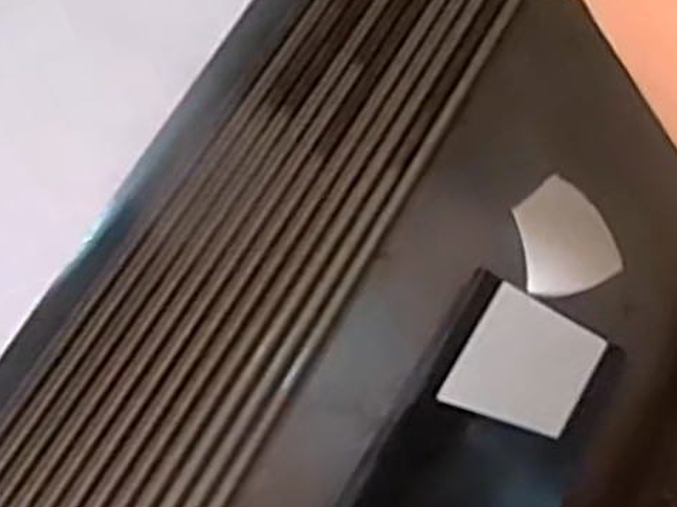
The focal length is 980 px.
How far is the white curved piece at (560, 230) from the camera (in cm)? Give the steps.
Opposite edges: (546, 178), (591, 291)
Actual size ≈ 6.8 cm
Size in pixels = √((591 - 546)² + (291 - 178)²) = 122 px
Depth = focal length · actual size / size in pixels = 980 · 6.8 / 122 = 54.6 cm
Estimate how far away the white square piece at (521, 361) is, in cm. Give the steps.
Opposite edges: (550, 306), (488, 420)
Actual size ≈ 7.0 cm
Size in pixels = √((550 - 488)² + (420 - 306)²) = 130 px
Depth = focal length · actual size / size in pixels = 980 · 7.0 / 130 = 52.8 cm
